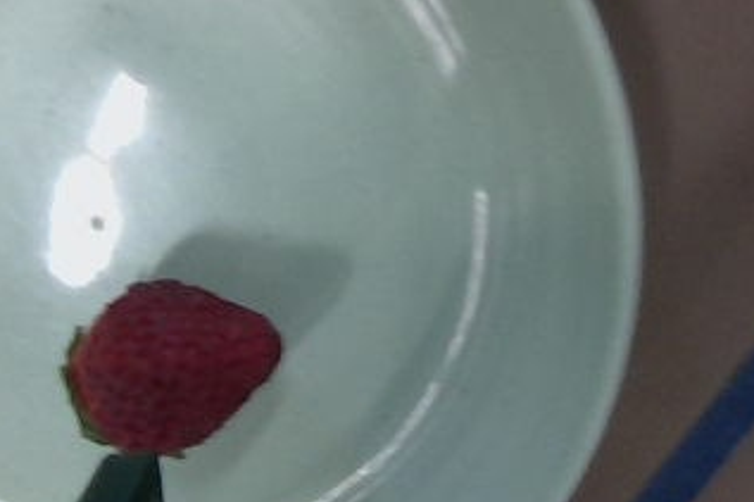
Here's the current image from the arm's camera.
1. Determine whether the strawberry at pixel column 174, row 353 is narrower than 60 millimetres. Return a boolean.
True
